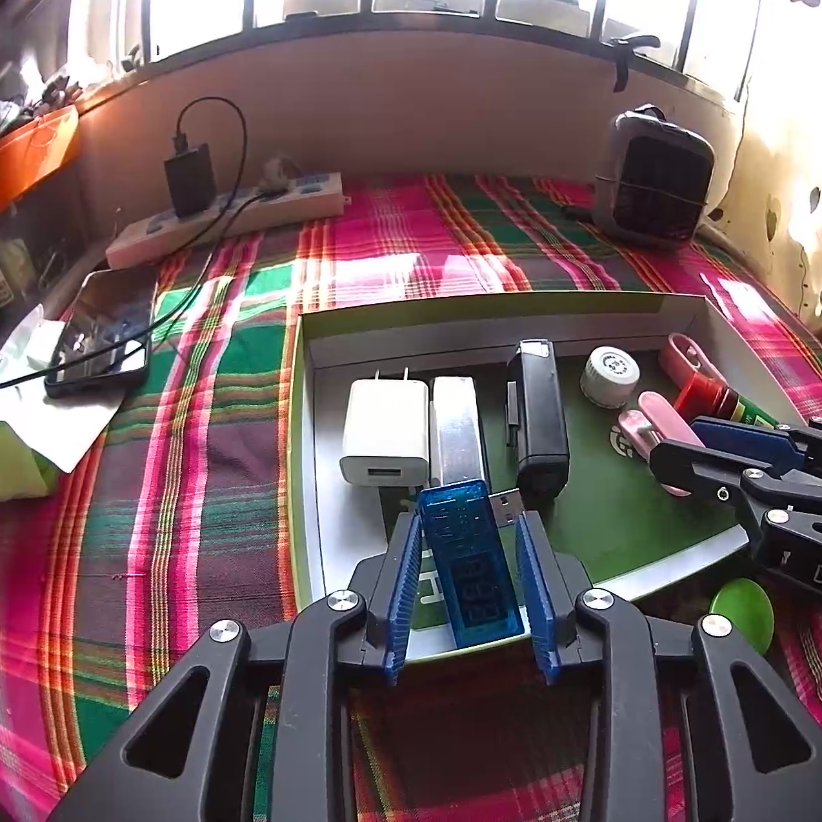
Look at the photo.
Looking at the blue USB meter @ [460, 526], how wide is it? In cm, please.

~2.1 cm.

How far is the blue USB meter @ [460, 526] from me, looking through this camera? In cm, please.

~12.0 cm.

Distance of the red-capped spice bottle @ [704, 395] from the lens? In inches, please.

~6.6 in.

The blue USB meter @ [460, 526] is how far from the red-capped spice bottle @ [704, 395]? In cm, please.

~13.4 cm.

